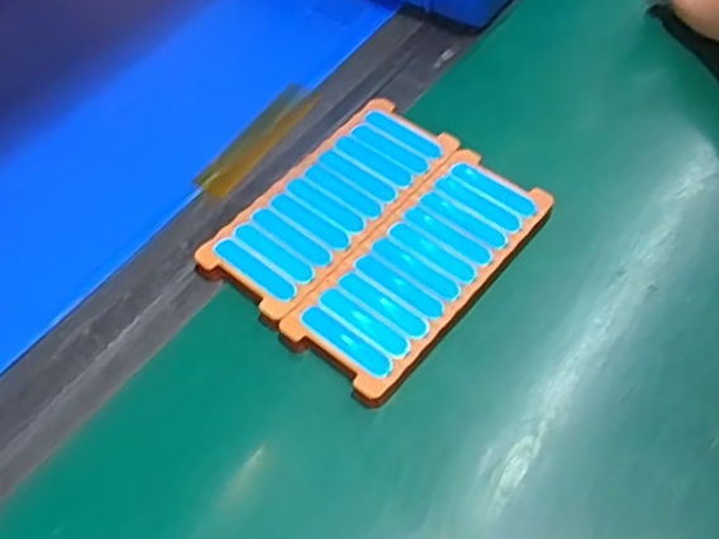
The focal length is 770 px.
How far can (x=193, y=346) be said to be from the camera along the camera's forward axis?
1.453 feet

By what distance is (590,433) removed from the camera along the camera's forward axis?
0.40m

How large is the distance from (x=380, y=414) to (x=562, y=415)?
0.320ft

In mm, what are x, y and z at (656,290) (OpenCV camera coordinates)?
(173, 12, 447)

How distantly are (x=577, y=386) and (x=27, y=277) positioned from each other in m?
0.35

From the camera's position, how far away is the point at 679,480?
38.6 cm

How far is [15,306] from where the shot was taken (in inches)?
18.79

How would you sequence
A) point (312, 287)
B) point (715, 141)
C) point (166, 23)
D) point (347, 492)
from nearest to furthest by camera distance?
point (347, 492)
point (312, 287)
point (715, 141)
point (166, 23)

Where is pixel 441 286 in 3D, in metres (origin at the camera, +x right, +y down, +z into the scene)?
(0.047, 0.010, 0.440)

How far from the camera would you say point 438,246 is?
456 mm

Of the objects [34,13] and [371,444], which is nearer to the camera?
[371,444]

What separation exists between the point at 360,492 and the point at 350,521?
1.6 cm

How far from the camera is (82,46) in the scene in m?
0.63

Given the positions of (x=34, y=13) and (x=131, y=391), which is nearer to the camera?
(x=131, y=391)

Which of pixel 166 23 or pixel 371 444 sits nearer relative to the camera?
pixel 371 444

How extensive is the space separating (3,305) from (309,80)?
10.36 inches

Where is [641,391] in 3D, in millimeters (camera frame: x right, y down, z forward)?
(152, 66, 414)

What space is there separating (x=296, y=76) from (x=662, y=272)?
0.30m

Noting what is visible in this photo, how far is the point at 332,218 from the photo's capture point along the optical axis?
0.47 metres

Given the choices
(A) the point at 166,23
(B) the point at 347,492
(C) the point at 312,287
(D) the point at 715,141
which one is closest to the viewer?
(B) the point at 347,492

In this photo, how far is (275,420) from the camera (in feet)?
1.36

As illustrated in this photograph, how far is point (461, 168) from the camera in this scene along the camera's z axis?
1.594 feet

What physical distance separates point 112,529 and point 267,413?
9.6 cm
